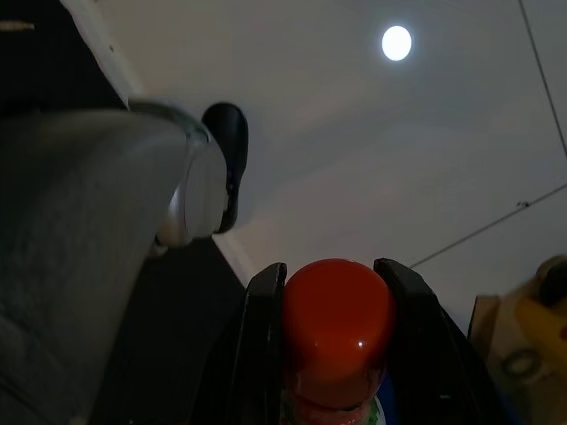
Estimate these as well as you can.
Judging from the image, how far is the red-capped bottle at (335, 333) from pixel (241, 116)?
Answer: 54.0 cm
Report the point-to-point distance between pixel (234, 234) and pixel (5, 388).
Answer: 55.7 cm
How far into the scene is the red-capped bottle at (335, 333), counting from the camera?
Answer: 7.8 cm
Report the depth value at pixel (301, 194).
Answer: 63.6 cm
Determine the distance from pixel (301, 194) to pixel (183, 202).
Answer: 40.0 cm
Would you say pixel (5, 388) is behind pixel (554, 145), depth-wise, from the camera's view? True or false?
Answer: False
